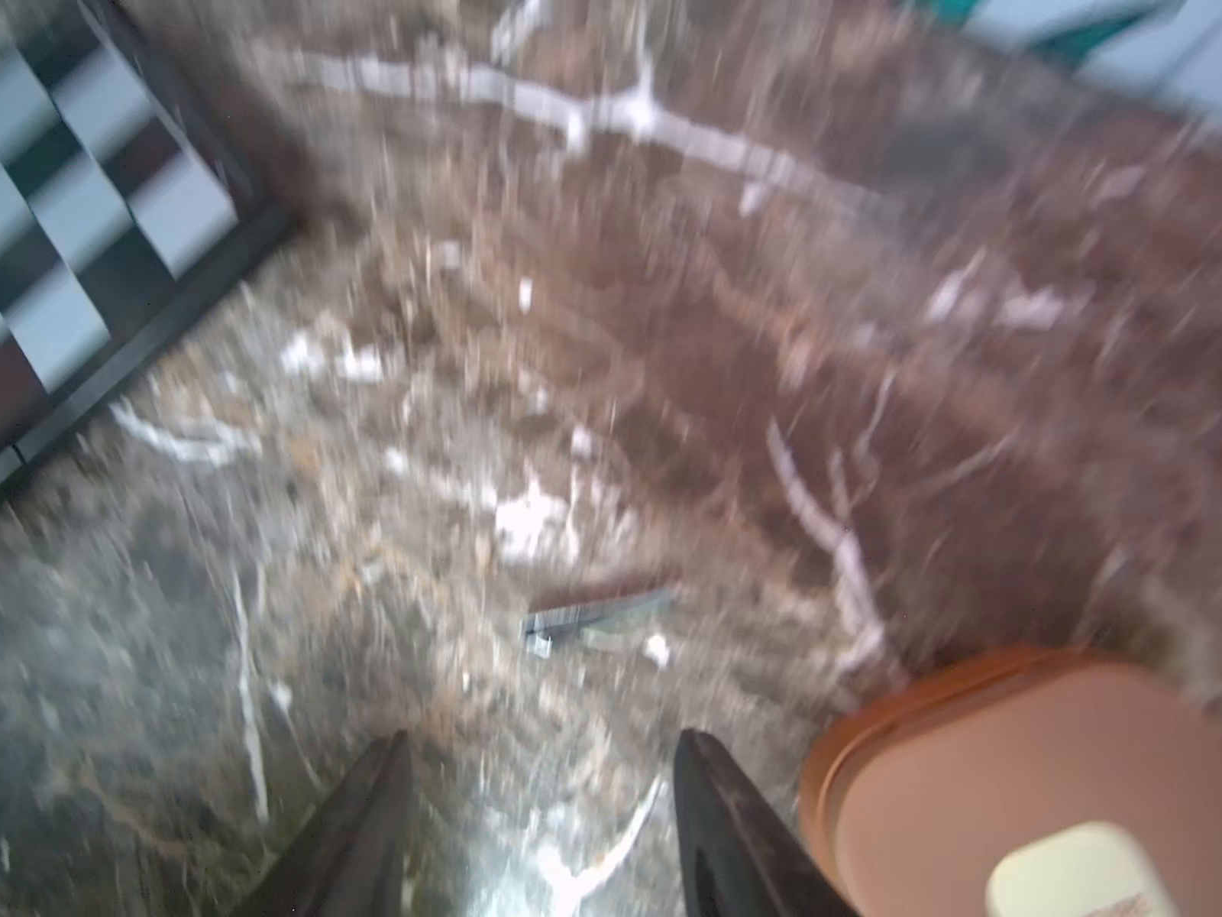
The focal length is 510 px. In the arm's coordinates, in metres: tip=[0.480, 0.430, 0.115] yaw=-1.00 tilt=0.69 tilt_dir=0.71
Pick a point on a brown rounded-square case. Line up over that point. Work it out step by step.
Brown rounded-square case: pixel (1039, 793)
Spot straight below the gripper: (566, 683)
Error right in the picture ≈ 0.131 m
Error up in the picture ≈ -0.019 m
Picture right, in the arm's axes = (cos(yaw), sin(yaw)) = (cos(-1.00), sin(-1.00)) = (0.540, -0.841)
Picture up, in the arm's axes = (-sin(yaw), cos(yaw)) = (0.841, 0.540)
Move = error right * picture right + error up * picture up = 0.131 * (0.540, -0.841) + (-0.019) * (0.841, 0.540) = (0.055, -0.120) m
New position = tip + move = (0.480, 0.430) + (0.055, -0.120) = (0.535, 0.310) m
Distance to move = sqrt(0.055^2 + (-0.120)^2) = 0.132 m
Already lined up (within 0.02 m)? 0.132 >= 0.02, so no
